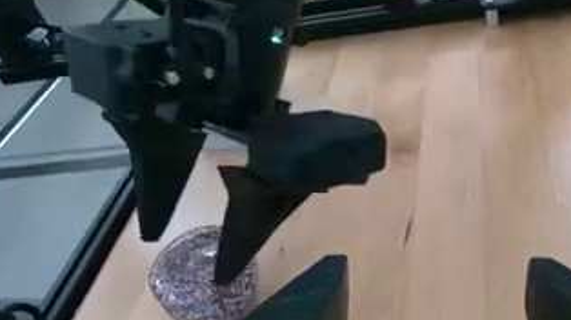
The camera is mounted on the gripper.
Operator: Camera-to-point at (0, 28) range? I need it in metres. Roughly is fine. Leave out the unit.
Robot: 0.75
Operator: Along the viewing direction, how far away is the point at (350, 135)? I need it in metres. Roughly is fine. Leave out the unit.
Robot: 0.27
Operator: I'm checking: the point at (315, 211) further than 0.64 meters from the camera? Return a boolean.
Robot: False
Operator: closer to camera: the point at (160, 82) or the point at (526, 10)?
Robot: point at (160, 82)
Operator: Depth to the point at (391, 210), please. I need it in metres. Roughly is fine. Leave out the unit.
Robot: 0.41
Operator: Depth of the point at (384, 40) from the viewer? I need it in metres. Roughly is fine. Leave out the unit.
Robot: 0.60
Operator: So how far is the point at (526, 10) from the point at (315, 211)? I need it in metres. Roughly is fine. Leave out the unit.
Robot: 0.30
